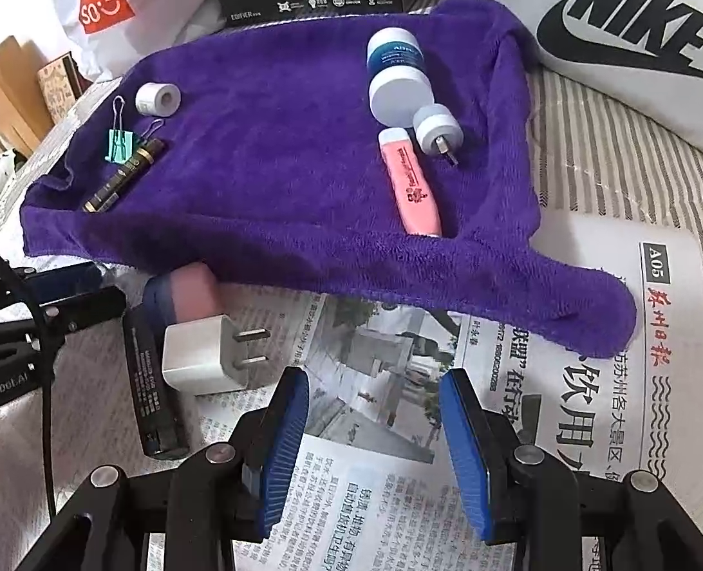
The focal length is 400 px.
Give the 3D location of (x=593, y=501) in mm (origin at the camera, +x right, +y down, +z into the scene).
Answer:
(50, 46, 63)

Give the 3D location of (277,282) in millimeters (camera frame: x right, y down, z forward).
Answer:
(-33, -1, 177)

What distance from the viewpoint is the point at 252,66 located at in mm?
287

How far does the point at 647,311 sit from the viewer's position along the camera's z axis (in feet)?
0.438

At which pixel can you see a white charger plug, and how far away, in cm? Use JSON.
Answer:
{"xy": [206, 358], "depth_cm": 14.3}

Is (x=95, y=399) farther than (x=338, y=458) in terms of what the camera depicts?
Yes

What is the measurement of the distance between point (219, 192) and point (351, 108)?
98 millimetres

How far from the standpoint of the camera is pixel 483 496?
0.068 metres

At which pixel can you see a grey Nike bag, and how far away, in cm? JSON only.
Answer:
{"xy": [656, 32], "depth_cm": 14.0}

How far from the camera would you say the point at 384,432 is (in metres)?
0.141

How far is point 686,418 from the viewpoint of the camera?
4.29 inches

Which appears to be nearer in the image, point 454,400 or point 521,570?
point 521,570

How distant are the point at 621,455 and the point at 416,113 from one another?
187mm

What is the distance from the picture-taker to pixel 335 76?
0.258 m

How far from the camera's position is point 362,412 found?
0.480 feet

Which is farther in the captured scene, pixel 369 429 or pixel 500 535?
pixel 369 429

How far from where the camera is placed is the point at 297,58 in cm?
27.5

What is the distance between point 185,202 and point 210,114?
92mm

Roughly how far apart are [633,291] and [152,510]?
0.604 feet
